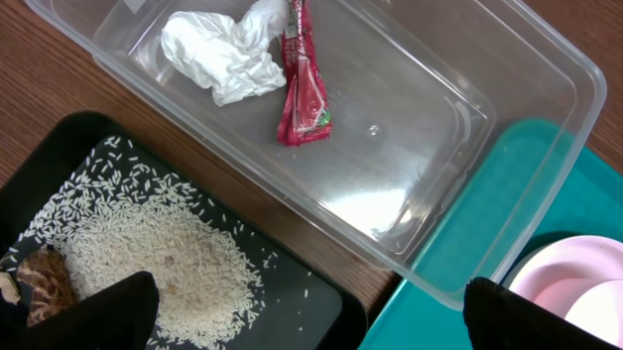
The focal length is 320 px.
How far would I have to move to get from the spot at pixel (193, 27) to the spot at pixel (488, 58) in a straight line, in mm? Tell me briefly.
Close to 222 mm.
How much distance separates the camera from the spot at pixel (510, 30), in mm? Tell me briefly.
Somewhere near 215 mm.
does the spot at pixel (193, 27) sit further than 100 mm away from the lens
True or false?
True.
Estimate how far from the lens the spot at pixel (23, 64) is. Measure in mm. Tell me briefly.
259 mm or so.
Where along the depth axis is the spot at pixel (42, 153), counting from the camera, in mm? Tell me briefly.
Approximately 221 mm.
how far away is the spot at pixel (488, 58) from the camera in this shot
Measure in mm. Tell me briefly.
It's about 252 mm away.
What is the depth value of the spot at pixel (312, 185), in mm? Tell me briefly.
It's 282 mm away.
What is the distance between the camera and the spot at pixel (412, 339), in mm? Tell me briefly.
Close to 285 mm.
